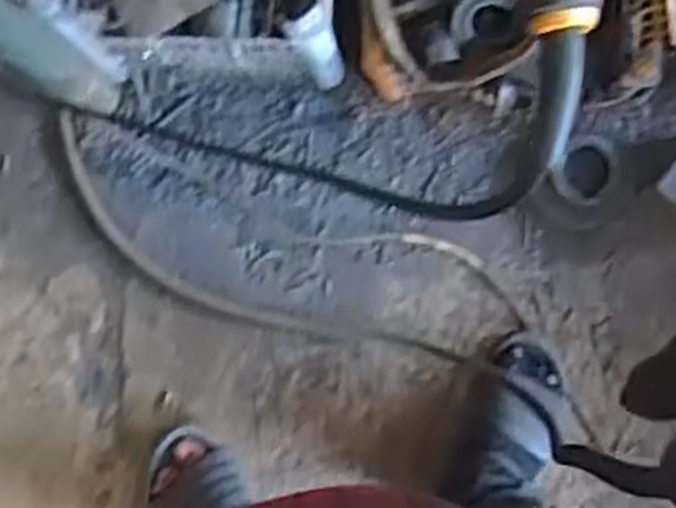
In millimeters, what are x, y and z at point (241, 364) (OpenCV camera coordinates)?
(-114, 132, 1275)

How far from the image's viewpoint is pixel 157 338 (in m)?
1.284

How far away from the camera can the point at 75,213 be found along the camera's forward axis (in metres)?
1.287

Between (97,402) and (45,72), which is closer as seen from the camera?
(45,72)

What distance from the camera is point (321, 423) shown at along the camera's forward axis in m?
1.267

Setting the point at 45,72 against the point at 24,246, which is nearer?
the point at 45,72

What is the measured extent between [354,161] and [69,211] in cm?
35.1

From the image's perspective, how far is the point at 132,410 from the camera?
1.276 meters

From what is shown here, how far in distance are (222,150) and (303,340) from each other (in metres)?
0.254

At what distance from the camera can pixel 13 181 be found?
1.290 meters

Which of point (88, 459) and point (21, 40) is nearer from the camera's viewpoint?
point (21, 40)

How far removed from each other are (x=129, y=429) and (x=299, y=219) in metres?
0.319

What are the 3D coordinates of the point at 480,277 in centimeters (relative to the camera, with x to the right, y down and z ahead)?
(17.4, 2.8, 123.8)

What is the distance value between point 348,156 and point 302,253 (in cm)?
13.1

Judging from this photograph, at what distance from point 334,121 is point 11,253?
1.374ft

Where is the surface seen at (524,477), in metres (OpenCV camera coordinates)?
(0.204, 0.243, 1.117)

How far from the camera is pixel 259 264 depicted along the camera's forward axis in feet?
4.165

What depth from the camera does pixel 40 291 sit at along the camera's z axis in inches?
50.89

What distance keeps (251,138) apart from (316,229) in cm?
13.9

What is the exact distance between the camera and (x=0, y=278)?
1.295m

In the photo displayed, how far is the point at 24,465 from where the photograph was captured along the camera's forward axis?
1.292 meters
